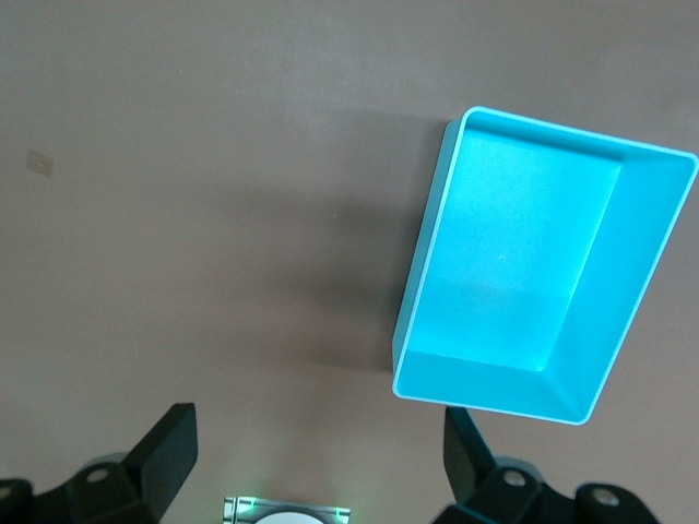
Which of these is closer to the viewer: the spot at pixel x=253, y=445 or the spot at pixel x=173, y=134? The spot at pixel x=173, y=134
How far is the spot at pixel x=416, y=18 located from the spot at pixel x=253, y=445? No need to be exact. Around 604 millimetres
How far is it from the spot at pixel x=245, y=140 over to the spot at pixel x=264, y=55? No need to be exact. Around 95 millimetres
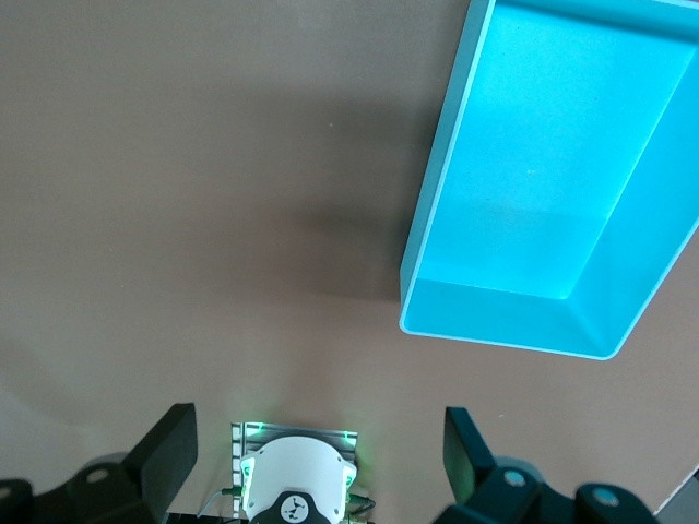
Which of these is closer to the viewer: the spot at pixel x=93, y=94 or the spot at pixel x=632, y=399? The spot at pixel x=93, y=94
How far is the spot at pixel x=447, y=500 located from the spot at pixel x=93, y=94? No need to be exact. Around 809 millimetres
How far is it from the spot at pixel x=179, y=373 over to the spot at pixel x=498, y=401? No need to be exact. Around 469 millimetres
